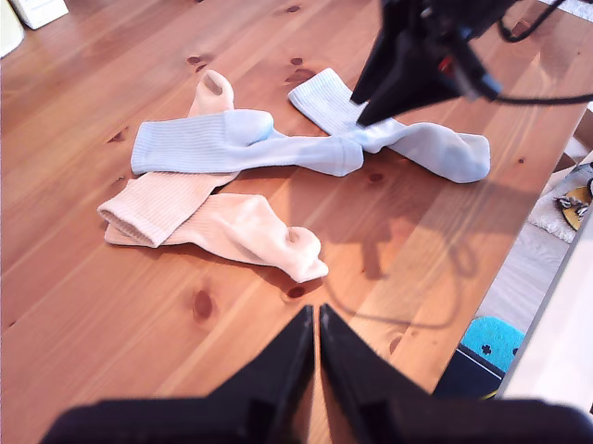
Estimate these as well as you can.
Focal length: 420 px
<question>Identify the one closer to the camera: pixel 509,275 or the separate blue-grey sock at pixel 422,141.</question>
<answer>Of pixel 509,275 and the separate blue-grey sock at pixel 422,141, nearest the camera position is the separate blue-grey sock at pixel 422,141.</answer>
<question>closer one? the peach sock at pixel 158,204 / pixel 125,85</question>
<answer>Between the peach sock at pixel 158,204 and pixel 125,85, the one more in the foreground is the peach sock at pixel 158,204.</answer>
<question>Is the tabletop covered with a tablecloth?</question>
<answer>No, the wood of the tabletop is bare.</answer>
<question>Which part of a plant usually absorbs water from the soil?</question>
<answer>The roots</answer>
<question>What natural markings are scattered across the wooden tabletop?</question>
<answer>Dark brown knots</answer>
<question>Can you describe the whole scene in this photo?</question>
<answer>Peach and light blue socks lie loosely on a reddish-brown wooden table. A black robotic gripper reaches in from the upper right, casting a shadow on the wood, and another pair of dark gripper jaws is visible at the bottom edge. Some partly visible items, including a teal one, are off to the right of the table.</answer>
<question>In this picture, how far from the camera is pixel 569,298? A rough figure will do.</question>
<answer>The distance between the lens and pixel 569,298 is 38 cm.</answer>
